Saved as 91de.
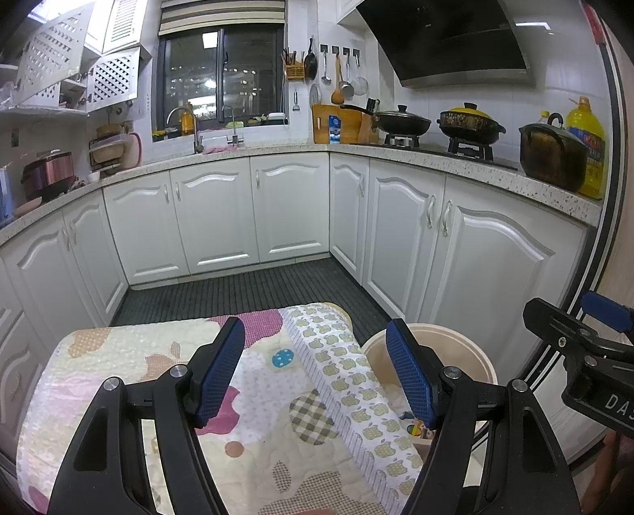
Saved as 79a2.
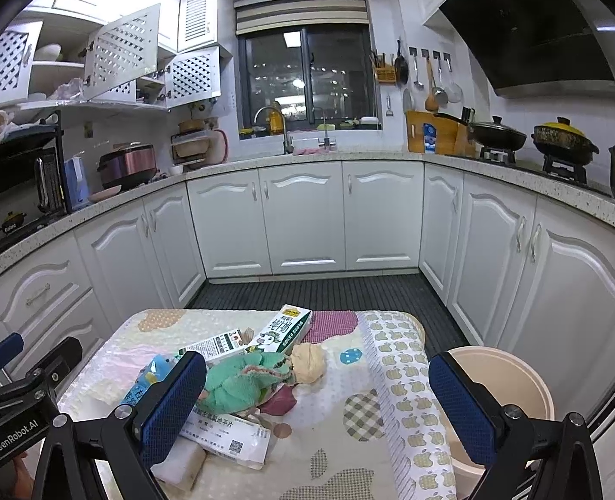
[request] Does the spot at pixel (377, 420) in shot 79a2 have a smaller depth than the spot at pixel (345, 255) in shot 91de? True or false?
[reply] true
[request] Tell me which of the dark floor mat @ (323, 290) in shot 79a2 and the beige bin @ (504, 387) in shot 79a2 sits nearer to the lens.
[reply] the beige bin
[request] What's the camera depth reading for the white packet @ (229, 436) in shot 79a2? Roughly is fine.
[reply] 0.2 m
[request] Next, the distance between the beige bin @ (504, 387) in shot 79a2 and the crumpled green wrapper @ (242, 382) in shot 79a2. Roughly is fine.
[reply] 0.5 m
